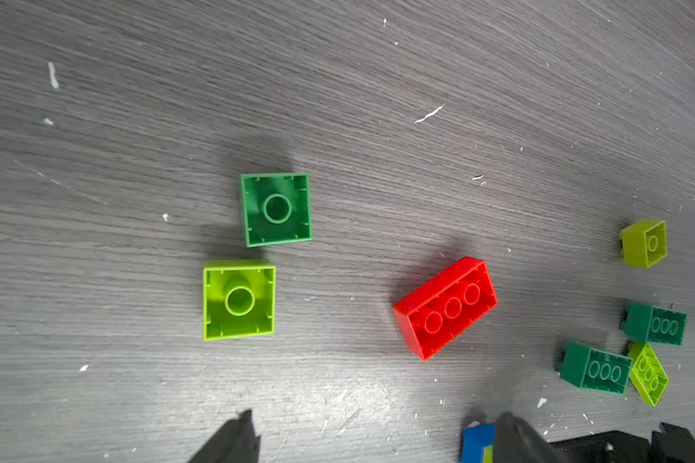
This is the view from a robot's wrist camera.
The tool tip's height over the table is 11 cm.
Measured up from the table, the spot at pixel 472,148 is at 0 cm.
